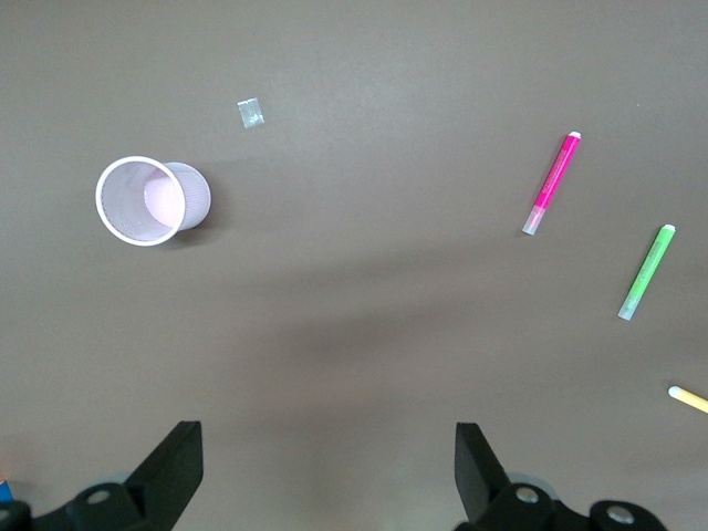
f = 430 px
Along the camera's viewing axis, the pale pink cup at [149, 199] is 20.4 inches out.
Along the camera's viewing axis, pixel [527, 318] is 22.2 inches out.
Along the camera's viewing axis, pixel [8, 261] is 21.1 inches out.
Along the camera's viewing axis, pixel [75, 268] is 21.3 inches out.
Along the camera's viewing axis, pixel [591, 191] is 20.8 inches out.
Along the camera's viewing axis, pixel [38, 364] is 22.3 inches out.
